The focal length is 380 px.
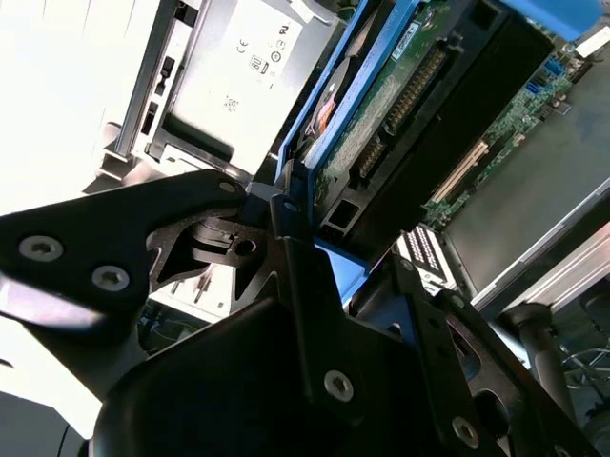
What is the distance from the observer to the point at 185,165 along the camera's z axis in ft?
0.925

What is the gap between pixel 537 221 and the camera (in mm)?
346

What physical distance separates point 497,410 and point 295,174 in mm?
100

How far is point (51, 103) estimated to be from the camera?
1.416ft

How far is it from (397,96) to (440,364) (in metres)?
0.071

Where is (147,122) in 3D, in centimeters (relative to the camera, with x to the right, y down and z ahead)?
(-11.3, -7.5, 27.0)

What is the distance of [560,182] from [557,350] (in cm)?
32.1

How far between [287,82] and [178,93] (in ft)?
0.254

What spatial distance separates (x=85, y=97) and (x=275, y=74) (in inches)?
11.38

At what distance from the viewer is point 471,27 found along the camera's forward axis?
0.303 feet

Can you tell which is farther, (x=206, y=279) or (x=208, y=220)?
(x=206, y=279)

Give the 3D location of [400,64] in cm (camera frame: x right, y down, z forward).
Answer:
(2.9, -4.8, 11.1)

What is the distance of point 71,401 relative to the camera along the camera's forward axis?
0.065 metres

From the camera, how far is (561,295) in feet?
1.851

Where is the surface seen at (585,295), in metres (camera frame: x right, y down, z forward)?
(0.532, 0.131, 0.704)

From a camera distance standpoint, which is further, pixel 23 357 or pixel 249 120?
pixel 249 120

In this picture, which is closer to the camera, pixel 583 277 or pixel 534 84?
pixel 534 84

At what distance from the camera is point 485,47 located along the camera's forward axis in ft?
0.306

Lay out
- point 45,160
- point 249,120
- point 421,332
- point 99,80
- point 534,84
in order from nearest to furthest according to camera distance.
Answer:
point 421,332 → point 249,120 → point 534,84 → point 99,80 → point 45,160

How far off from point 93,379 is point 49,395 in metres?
0.016

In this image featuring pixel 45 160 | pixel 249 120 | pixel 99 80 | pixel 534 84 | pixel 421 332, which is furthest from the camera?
pixel 45 160

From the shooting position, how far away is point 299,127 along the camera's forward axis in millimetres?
211

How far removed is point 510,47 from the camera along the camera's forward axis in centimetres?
9.2
